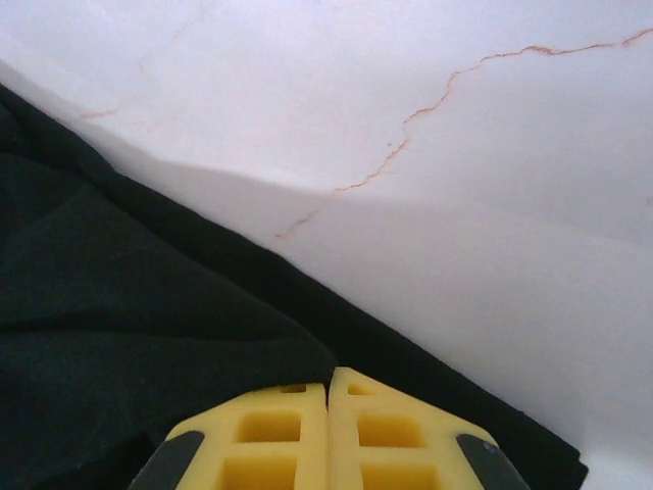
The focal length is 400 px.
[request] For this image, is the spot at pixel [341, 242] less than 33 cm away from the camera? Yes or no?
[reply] yes
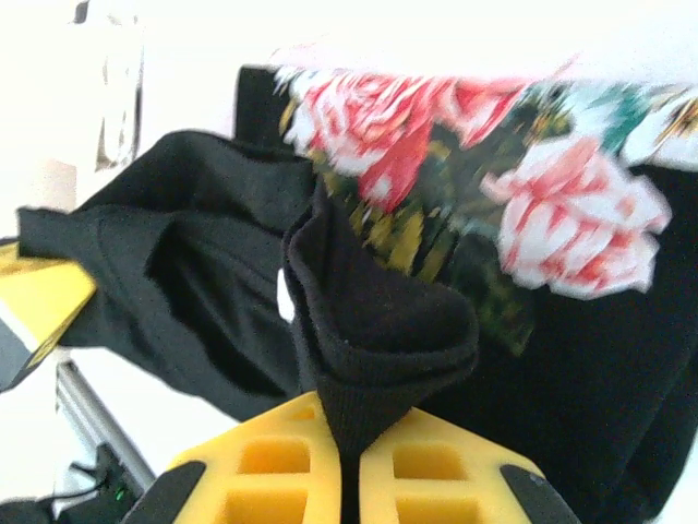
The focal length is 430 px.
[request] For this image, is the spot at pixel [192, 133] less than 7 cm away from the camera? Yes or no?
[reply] no
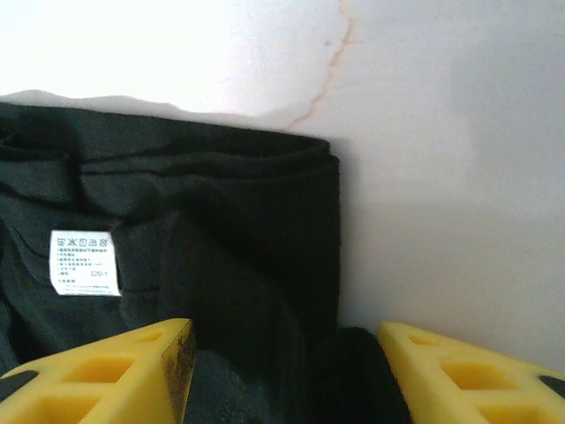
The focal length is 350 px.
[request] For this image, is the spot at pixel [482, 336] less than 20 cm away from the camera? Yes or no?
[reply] yes
